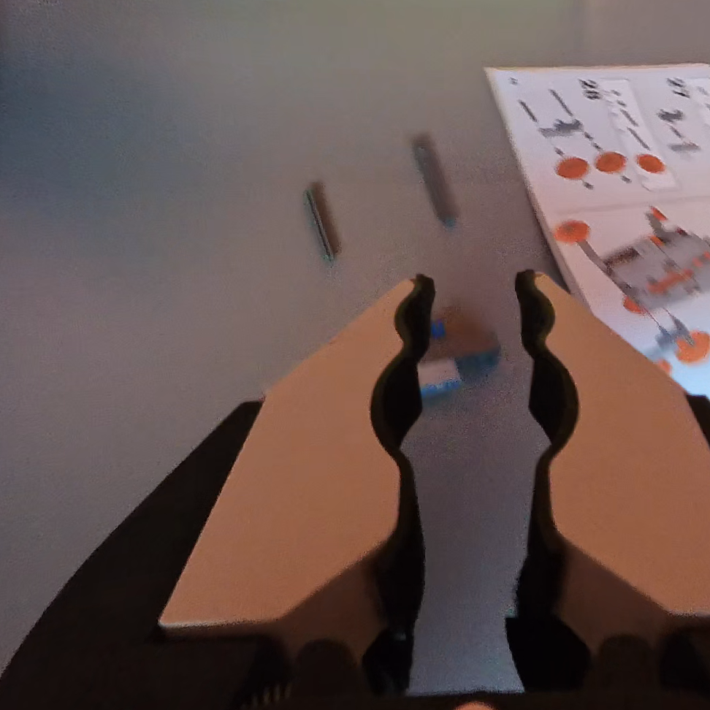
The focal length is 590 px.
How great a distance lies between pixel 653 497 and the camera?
7.1cm

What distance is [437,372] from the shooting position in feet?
0.641

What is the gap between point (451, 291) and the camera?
0.222 metres

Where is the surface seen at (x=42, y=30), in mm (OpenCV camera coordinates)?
(-121, -133, 269)

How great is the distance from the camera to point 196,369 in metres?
0.210

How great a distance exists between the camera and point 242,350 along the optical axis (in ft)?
0.697

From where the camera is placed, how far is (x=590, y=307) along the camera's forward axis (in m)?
0.202

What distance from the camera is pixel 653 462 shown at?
0.249ft

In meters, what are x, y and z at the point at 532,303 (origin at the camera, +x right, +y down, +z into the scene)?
(0.038, -0.011, 0.116)

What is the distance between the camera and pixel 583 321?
106 millimetres

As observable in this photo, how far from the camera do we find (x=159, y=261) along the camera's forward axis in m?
0.226

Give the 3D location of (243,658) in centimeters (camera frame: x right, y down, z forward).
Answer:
(-1.0, 3.1, 6.5)
